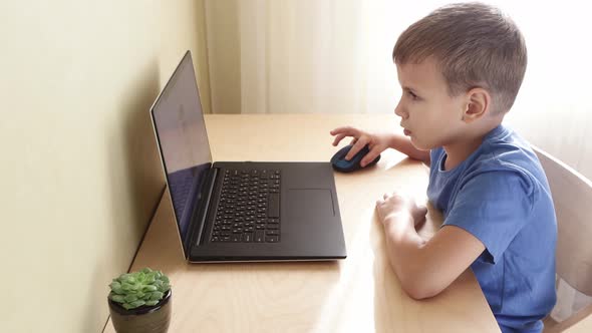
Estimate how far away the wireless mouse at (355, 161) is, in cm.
134.5
